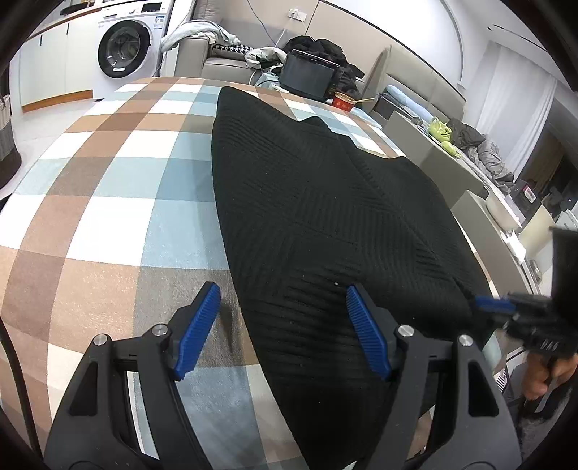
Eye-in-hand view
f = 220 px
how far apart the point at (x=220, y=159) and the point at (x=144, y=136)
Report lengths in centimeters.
15.1 cm
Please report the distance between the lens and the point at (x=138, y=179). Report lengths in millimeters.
181 mm
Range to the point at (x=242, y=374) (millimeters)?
110 mm
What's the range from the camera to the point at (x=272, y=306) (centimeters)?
11.6 cm
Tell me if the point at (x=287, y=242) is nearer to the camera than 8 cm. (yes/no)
no
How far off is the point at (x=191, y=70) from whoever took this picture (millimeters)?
1166 mm
